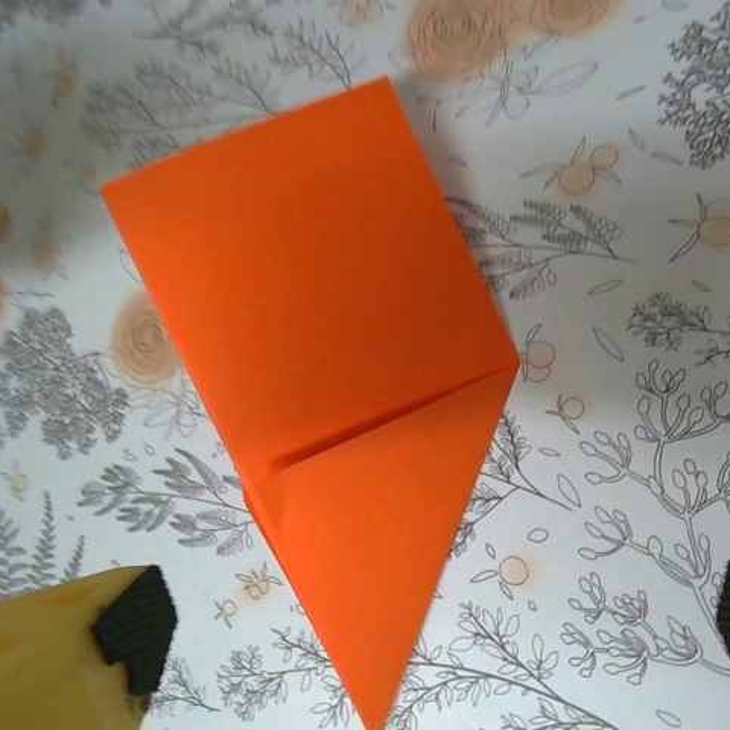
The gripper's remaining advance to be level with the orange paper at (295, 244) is 118 millimetres.
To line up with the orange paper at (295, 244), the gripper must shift left.
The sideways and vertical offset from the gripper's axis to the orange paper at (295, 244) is 46 millimetres left and 27 millimetres up.
